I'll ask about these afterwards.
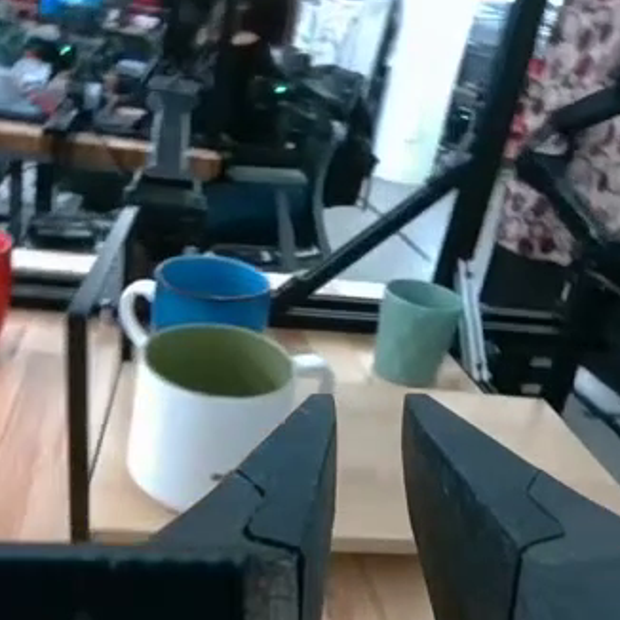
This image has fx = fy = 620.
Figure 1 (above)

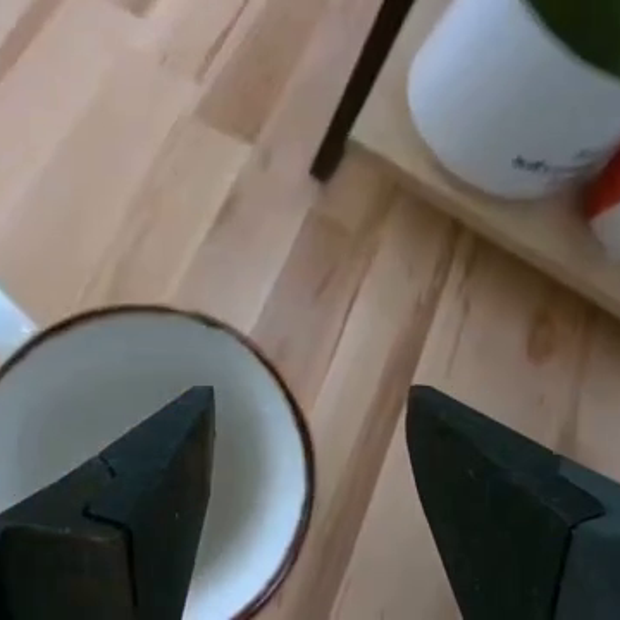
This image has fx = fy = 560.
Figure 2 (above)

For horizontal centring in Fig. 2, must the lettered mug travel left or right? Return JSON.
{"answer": "left"}
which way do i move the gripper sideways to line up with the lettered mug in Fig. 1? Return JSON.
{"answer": "left"}
